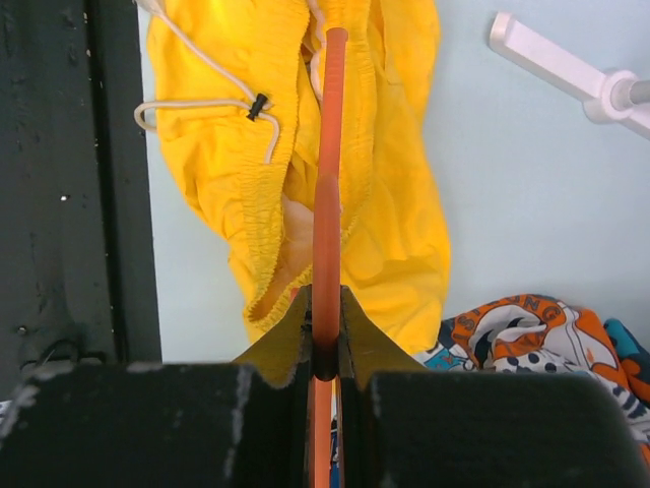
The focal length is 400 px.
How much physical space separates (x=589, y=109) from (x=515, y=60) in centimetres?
11.8

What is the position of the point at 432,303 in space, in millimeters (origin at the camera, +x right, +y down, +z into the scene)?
(102, 56, 393)

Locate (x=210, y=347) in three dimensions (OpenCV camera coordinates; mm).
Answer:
(-126, 106, 419)

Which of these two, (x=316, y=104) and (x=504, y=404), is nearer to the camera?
(x=504, y=404)

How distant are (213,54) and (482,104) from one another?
0.958ft

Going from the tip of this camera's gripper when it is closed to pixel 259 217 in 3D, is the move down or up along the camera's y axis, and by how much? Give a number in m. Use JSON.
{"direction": "up", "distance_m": 0.042}

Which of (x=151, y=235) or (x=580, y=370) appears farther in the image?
(x=580, y=370)

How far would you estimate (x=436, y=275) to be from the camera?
16.13 inches

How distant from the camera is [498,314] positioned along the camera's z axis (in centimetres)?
48.5

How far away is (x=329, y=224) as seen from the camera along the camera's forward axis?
10.7 centimetres

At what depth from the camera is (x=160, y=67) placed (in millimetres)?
330

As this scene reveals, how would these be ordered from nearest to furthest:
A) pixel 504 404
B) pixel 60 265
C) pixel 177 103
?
1. pixel 504 404
2. pixel 177 103
3. pixel 60 265

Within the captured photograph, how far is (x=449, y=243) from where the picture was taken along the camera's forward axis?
440mm

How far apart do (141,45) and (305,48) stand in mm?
148

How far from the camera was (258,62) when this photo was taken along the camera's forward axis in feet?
1.104

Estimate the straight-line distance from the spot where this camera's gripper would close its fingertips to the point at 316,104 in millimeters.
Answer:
246

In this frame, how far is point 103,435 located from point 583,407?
0.126 ft

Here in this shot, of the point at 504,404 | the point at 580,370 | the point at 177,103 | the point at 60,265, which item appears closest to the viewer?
the point at 504,404

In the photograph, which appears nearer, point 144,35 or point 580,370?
point 144,35

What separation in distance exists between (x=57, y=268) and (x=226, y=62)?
0.245m

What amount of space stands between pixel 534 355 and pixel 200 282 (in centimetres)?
36.0

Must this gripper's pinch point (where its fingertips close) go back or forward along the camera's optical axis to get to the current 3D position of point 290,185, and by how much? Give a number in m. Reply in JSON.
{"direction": "forward", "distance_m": 0.211}

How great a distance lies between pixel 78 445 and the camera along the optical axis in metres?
0.030

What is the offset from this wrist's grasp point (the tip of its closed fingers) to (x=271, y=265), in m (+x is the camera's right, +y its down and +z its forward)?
(-0.046, -0.001, 0.172)

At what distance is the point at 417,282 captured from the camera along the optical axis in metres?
0.390

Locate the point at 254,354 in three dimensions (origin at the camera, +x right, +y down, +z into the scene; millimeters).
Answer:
(-16, 22, 83)

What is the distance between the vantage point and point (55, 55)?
0.337 meters
